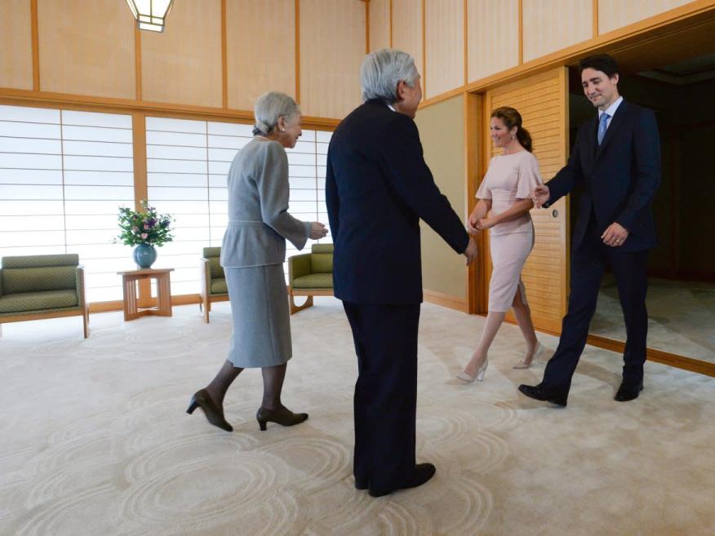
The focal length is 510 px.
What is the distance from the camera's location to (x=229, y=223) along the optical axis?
7.00 feet

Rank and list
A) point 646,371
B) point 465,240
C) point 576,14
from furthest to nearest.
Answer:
point 576,14
point 646,371
point 465,240

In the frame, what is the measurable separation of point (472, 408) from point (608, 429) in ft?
1.94

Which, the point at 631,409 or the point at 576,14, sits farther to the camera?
the point at 576,14

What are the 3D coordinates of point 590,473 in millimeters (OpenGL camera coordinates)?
(820, -724, -1772)

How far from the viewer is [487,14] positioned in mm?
4412

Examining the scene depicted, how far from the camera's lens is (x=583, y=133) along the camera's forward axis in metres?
2.48

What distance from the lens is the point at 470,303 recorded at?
4.79 m

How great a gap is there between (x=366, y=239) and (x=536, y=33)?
10.8 ft

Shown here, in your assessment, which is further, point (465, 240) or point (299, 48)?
point (299, 48)

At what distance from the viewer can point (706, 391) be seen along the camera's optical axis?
2.58m

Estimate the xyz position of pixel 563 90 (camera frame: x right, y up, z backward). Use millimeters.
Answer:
(1566, 1346, -3829)

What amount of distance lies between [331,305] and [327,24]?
3389 mm

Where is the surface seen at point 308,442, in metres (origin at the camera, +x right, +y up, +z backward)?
(-0.20, -0.72, -2.09)

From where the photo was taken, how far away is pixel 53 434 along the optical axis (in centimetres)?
223

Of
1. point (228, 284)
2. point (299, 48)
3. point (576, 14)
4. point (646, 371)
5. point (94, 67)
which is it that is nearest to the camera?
point (228, 284)

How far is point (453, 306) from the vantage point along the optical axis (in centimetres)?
505

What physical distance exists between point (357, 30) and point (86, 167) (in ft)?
11.5

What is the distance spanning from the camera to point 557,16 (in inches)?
147

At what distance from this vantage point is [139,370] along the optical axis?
3171mm

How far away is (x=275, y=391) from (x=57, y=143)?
13.8 ft

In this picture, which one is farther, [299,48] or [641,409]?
[299,48]

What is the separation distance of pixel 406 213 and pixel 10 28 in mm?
5022
